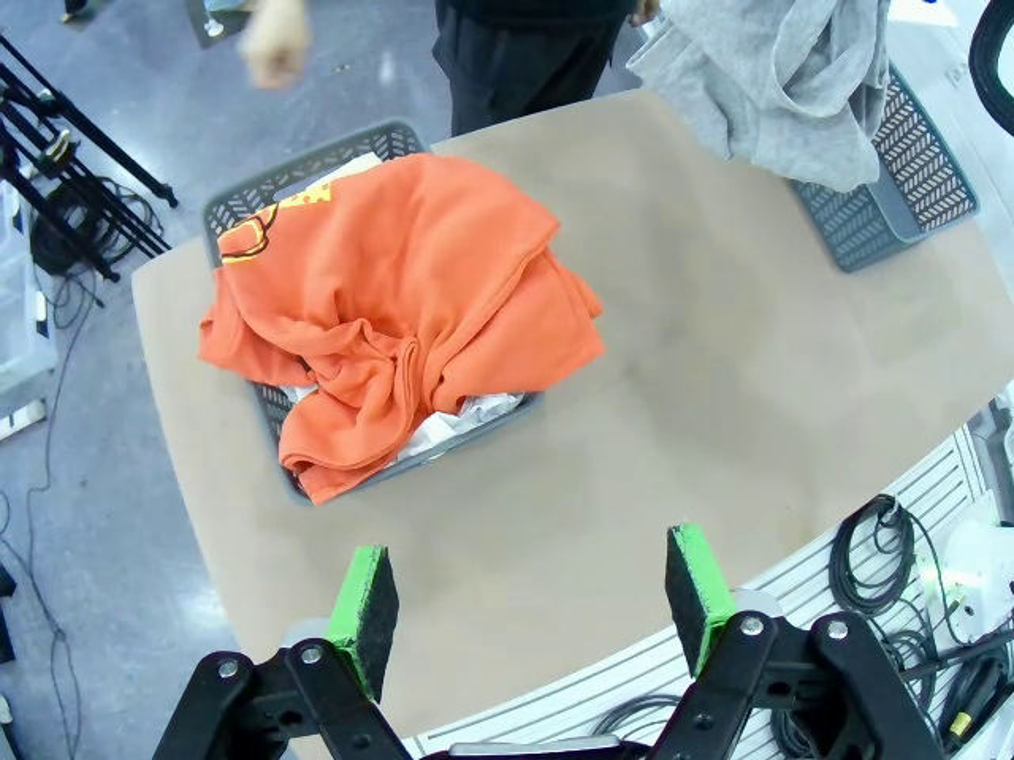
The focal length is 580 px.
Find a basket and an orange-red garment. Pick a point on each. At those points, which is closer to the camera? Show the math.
Basket: pixel (924, 193), depth ≈ 63.8 cm
Orange-red garment: pixel (403, 285), depth ≈ 43.7 cm
Depths: 43.7 < 63.8
Answer: orange-red garment
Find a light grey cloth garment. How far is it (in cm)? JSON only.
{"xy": [777, 83], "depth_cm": 31.5}
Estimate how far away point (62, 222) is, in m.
1.142
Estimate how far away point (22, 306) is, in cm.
138.1
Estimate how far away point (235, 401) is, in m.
0.557
